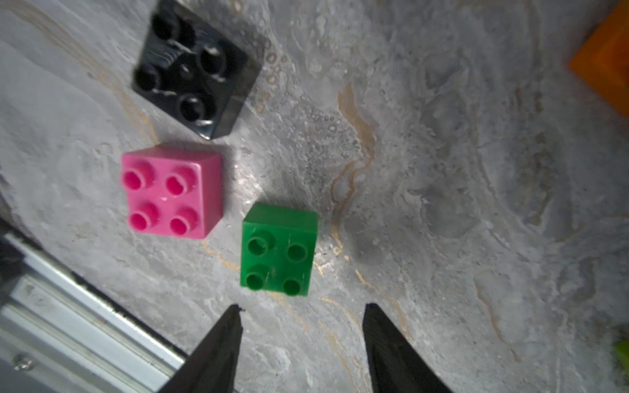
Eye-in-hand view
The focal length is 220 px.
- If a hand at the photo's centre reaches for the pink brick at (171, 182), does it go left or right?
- left
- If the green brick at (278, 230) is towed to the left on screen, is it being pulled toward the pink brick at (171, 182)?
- yes
